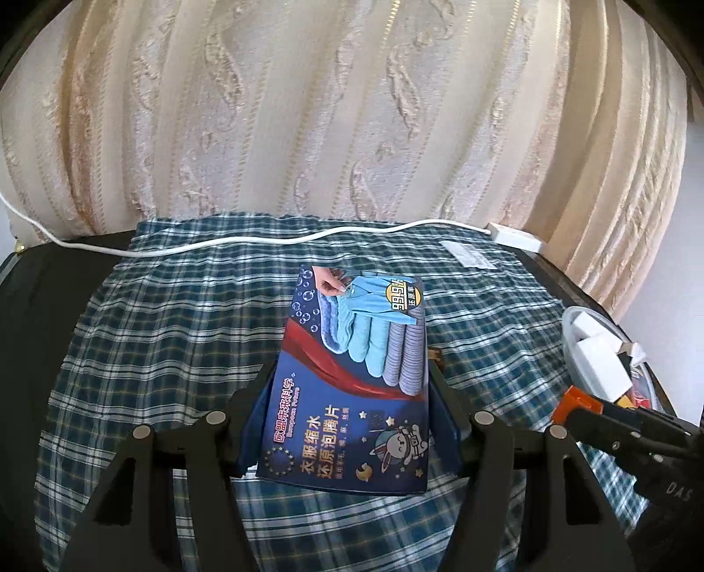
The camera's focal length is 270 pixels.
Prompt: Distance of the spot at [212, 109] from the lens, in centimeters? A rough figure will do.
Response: 25

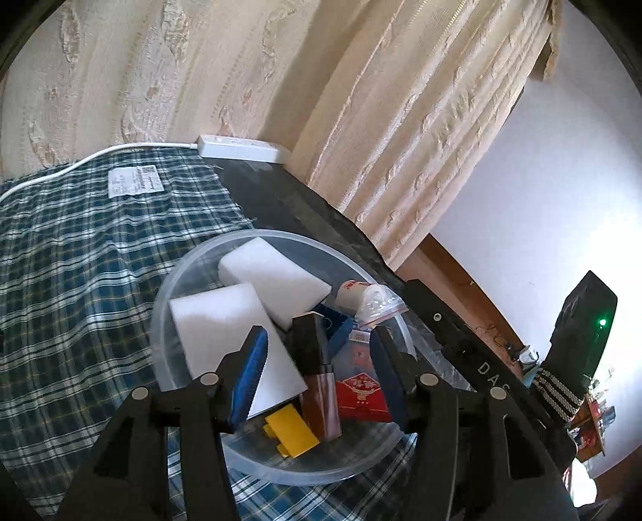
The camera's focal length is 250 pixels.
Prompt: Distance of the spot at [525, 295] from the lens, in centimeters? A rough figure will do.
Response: 189

